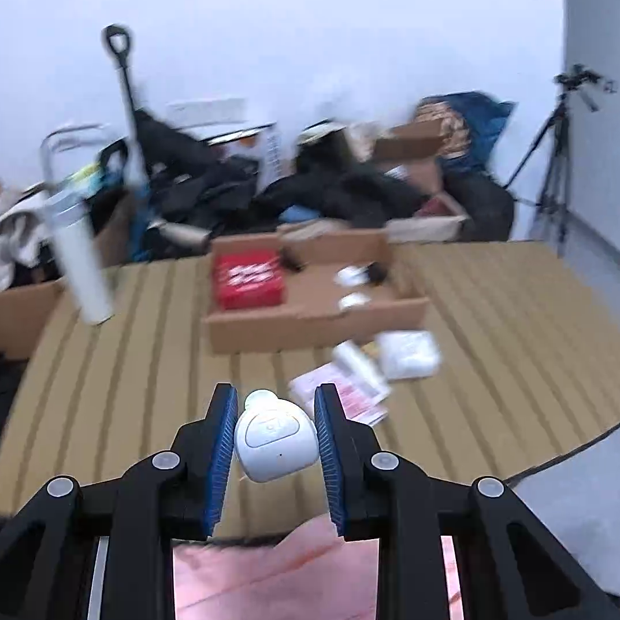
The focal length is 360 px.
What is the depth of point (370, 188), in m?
0.701
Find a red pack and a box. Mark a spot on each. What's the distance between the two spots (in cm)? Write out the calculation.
Red pack: pixel (246, 281), depth ≈ 56.4 cm
Box: pixel (310, 319), depth ≈ 46.2 cm
Gap across the image ≈ 10.7 cm
Depth gap = 56.4 − 46.2 = 10.2 cm
Straight-line distance = √(gap across the image² + depth gap²) = √(10.7² + 10.2²) = 14.8 cm
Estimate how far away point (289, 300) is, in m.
0.578
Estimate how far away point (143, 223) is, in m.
0.777
